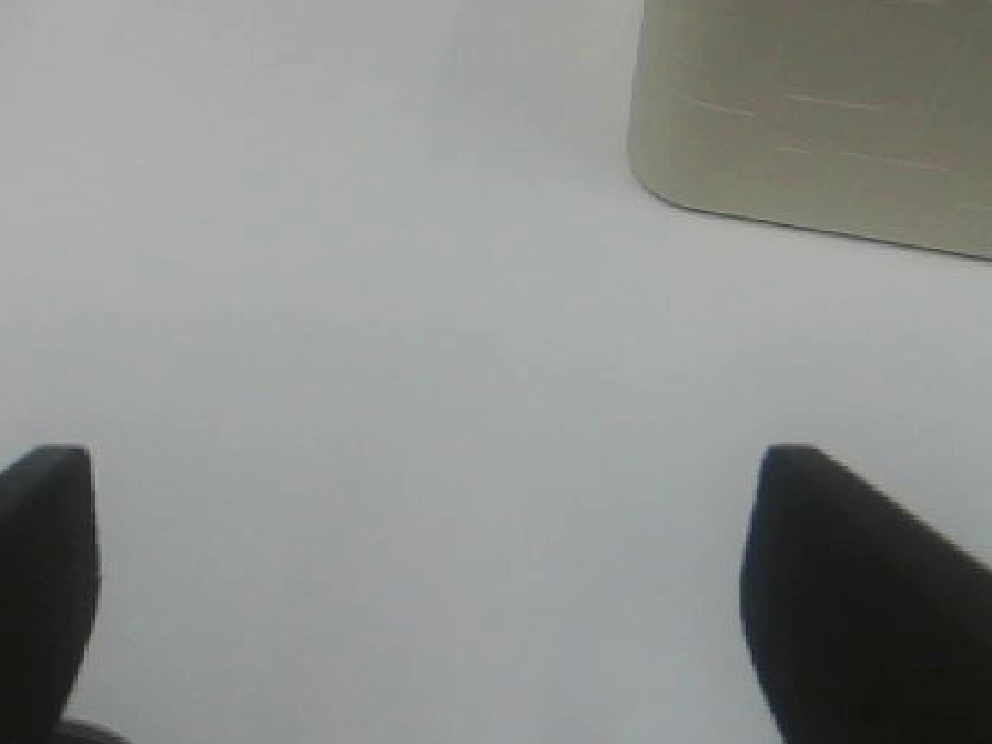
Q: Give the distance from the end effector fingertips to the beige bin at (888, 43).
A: 310 mm.
